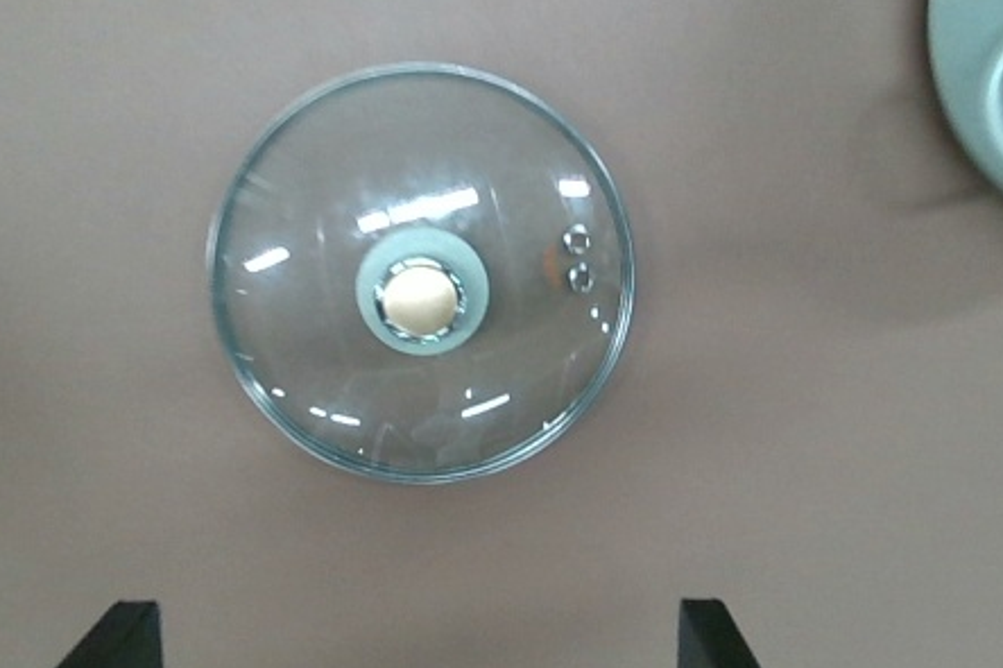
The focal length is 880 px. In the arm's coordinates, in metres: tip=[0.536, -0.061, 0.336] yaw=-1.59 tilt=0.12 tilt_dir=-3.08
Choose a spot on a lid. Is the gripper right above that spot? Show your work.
Lid: at (419, 300)
Where the gripper would land: (452, 286)
Offset right in the picture ≈ -0.016 m
Offset up in the picture ≈ -0.006 m
Picture right, in the arm's axes = (cos(yaw), sin(yaw)) = (cos(-1.59), sin(-1.59)) = (-0.019, -1.000)
Picture up, in the arm's axes = (-sin(yaw), cos(yaw)) = (1.000, -0.019)
Move = offset right * picture right + offset up * picture up = -0.016 * (-0.019, -1.000) + (-0.006) * (1.000, -0.019) = (-0.006, 0.016) m
New position = tip + move = (0.536, -0.061) + (-0.006, 0.016) = (0.530, -0.045) m
Length of the move = sqrt((-0.006)^2 + 0.016^2) = 0.017 m
Lined up (within 0.02 m)? 0.017 < 0.02, so yes
